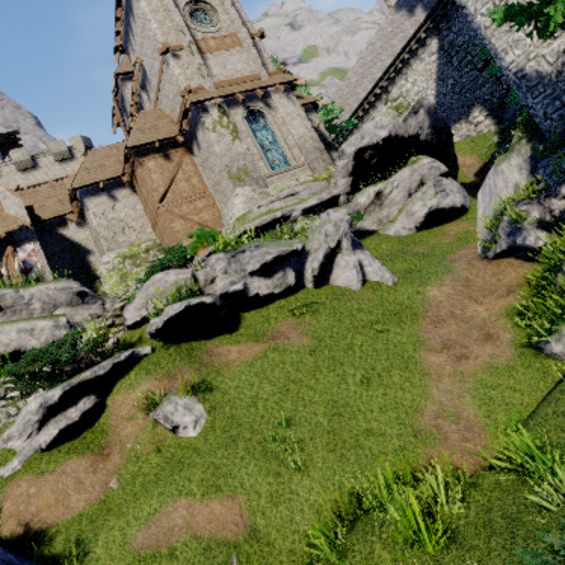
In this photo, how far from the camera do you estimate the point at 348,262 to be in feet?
49.4

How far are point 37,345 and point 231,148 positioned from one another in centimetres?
1268

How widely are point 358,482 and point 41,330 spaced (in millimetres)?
12725

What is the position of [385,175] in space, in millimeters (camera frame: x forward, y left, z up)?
(22406, -4974, 5146)

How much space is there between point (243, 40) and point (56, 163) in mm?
23907

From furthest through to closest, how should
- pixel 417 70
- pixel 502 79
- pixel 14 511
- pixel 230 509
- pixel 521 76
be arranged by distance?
pixel 417 70
pixel 502 79
pixel 521 76
pixel 14 511
pixel 230 509

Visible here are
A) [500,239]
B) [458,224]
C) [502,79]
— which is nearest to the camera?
[500,239]

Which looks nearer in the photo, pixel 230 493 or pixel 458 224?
pixel 230 493

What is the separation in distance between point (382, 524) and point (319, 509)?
132cm

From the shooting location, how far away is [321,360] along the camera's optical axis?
39.9 feet

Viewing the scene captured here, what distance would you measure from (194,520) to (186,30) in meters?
24.1

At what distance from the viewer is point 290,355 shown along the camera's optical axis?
12404 millimetres

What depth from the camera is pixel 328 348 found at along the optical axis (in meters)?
12.5

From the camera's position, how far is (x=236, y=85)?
25.6 meters

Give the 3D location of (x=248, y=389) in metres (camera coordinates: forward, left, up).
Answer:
(11.67, 0.75, -2.39)

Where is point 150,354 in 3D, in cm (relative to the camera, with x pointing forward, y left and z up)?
(1280, 332, -174)

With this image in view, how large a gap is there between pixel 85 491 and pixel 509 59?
47.9 ft

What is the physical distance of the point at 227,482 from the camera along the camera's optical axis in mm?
9489

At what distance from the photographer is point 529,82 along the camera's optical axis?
12393 mm

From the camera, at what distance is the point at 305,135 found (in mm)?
25920

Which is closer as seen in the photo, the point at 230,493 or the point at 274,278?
the point at 230,493

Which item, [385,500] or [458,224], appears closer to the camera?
[385,500]

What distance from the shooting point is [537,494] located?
271 inches
